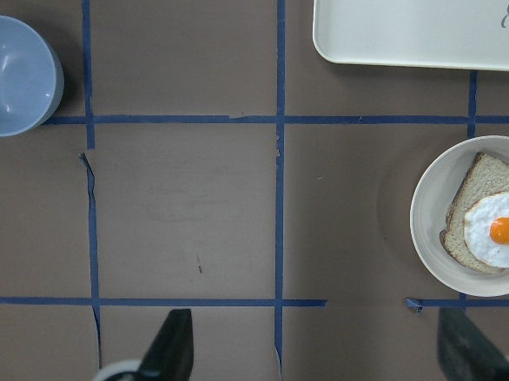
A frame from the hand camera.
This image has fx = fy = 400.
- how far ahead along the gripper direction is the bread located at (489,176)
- ~33.6 cm
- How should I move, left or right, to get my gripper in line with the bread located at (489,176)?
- right
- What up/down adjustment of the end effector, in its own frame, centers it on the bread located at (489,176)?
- up: 1.9 cm
